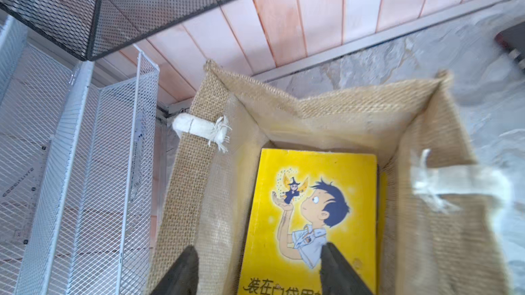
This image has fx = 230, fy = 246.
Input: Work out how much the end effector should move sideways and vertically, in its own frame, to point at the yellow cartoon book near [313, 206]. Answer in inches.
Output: 2.4 in right / 4.2 in down
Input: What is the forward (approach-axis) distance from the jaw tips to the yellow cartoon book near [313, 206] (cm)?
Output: around 13.0 cm
